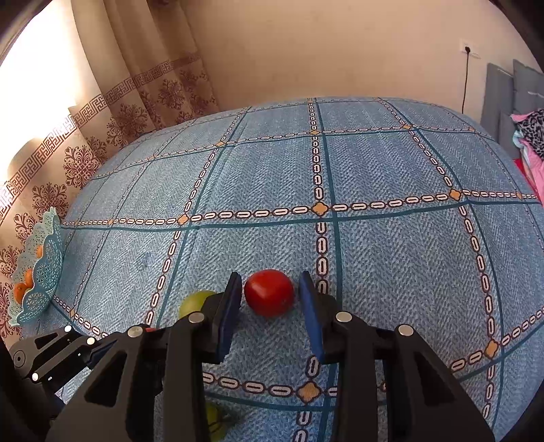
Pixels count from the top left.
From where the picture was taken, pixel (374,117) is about 10 inches away.
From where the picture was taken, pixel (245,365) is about 4 inches away.
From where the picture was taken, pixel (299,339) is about 4 inches away.
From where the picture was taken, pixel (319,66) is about 32 inches away.
